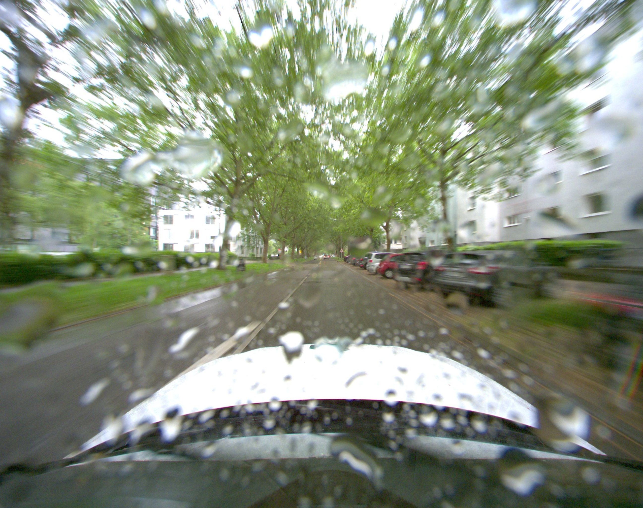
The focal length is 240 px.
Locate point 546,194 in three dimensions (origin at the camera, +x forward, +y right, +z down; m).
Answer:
(19.79, 18.13, -4.71)

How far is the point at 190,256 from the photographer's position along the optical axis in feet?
80.1

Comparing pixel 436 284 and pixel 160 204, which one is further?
pixel 160 204

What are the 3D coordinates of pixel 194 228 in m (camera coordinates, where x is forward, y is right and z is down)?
(56.85, -31.17, -5.53)

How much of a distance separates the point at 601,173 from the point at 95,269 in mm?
31149

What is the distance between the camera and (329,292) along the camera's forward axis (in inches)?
386

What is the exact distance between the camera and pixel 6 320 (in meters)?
5.78

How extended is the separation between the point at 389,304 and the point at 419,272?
9.00ft

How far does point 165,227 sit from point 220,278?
52121mm

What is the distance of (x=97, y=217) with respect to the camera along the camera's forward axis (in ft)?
118

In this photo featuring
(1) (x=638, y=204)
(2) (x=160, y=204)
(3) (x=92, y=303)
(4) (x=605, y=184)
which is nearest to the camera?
(3) (x=92, y=303)

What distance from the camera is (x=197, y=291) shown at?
11.3 metres

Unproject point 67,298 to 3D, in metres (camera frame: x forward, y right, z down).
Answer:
(8.08, -8.69, 1.52)

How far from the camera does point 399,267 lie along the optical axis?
10.1 meters

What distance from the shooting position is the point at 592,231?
49.4 feet

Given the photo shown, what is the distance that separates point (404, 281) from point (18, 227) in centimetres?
3567

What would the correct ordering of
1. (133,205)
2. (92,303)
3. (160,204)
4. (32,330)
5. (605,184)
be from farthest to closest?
(160,204) > (133,205) > (605,184) > (92,303) > (32,330)

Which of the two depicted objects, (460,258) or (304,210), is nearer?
(460,258)

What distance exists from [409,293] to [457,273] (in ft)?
8.89

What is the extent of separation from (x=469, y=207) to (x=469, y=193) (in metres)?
1.64

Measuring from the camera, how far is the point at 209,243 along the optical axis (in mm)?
56185

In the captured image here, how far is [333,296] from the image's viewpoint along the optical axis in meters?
9.00

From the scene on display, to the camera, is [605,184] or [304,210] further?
[304,210]
